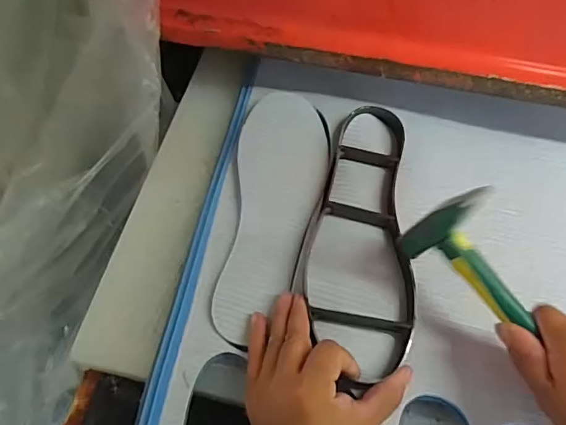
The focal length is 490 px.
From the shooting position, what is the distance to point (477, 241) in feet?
1.570

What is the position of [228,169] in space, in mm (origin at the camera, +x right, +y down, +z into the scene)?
(-55, -43, 489)

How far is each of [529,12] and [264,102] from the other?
0.261 metres

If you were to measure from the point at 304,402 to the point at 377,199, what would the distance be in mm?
213

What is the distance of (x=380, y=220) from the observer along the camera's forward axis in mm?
442

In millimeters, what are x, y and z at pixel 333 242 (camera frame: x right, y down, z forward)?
(46, 27, 435)

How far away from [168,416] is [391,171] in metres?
0.294

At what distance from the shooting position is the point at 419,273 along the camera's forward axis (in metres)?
0.418

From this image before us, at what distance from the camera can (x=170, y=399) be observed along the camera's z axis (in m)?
0.378

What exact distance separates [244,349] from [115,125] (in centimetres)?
26.5

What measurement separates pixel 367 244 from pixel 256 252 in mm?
101

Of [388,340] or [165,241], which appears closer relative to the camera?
[388,340]

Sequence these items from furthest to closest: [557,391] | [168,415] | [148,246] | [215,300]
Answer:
[148,246]
[215,300]
[168,415]
[557,391]

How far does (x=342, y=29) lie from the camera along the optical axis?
1.514 ft

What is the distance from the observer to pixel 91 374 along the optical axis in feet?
1.444

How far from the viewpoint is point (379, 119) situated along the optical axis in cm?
50.4

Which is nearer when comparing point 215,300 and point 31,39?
point 215,300

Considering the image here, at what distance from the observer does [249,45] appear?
0.493m

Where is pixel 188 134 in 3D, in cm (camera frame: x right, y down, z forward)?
(-10.2, -8.4, 52.5)

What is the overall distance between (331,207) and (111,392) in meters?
0.253

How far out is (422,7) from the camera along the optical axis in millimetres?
440

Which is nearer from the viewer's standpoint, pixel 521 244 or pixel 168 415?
pixel 168 415

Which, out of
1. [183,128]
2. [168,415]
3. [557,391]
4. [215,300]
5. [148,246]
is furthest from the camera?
[183,128]
